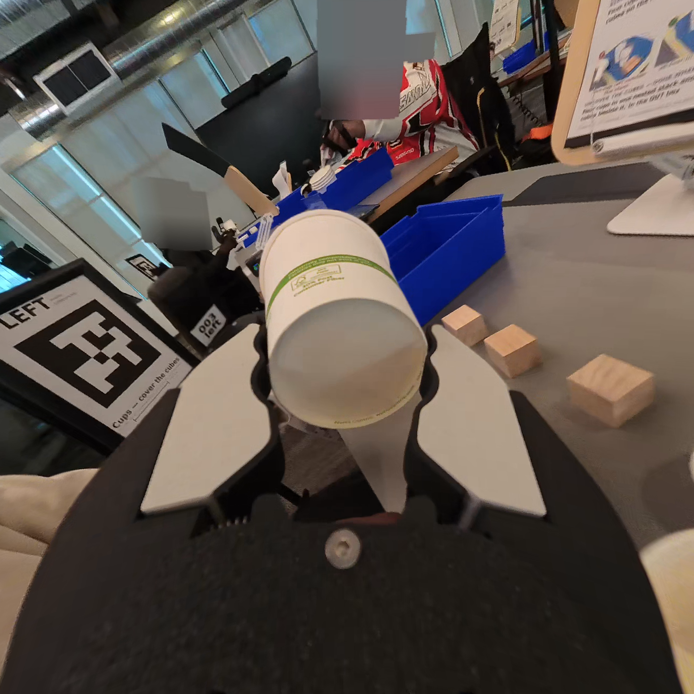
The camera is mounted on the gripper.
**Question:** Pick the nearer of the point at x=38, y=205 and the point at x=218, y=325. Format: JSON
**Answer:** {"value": "point at x=218, y=325"}

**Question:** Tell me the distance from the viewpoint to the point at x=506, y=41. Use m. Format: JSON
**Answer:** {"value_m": 2.57}

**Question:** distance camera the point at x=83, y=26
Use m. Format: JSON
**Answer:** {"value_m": 3.12}

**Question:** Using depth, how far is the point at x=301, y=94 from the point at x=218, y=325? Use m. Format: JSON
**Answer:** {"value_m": 4.30}

